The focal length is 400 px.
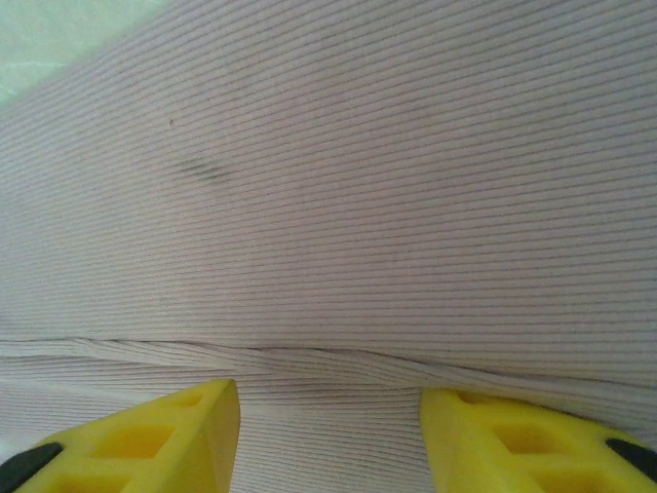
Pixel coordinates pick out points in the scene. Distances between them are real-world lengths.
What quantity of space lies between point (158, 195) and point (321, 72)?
0.184 feet

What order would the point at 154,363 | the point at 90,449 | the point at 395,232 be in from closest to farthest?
the point at 90,449, the point at 395,232, the point at 154,363

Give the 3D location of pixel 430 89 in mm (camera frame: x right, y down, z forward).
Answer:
(20, -29, 75)

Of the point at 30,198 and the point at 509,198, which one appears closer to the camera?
the point at 509,198

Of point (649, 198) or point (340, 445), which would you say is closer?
point (649, 198)

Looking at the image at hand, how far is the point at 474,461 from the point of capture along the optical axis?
0.063 m

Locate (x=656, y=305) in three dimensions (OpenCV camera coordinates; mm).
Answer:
(58, 10, 70)

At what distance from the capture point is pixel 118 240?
0.394ft

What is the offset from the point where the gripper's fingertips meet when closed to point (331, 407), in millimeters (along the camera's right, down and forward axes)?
(0, 7, 12)

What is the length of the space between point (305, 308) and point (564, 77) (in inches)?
2.77

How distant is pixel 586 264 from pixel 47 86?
0.466 feet

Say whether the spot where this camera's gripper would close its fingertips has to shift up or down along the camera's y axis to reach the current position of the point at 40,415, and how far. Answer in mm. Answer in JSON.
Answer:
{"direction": "down", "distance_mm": 36}

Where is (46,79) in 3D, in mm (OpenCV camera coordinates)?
(-79, -48, 114)

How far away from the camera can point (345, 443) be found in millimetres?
107

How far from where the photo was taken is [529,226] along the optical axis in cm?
7.4

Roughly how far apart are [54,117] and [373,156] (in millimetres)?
97

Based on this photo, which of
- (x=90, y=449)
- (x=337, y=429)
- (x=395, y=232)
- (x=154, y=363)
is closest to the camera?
(x=90, y=449)

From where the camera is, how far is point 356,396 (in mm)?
101

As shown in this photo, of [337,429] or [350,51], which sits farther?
[337,429]

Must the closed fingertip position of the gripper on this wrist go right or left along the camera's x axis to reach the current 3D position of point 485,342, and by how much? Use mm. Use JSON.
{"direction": "right", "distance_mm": 32}

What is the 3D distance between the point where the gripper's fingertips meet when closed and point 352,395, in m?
0.011

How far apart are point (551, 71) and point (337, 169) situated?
42mm

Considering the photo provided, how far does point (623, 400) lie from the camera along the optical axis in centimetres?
7.6

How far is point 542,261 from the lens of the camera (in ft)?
0.247

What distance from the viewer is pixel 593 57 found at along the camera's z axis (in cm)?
6.4

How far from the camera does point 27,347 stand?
0.159 meters

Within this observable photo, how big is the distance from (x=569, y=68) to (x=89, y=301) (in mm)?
145
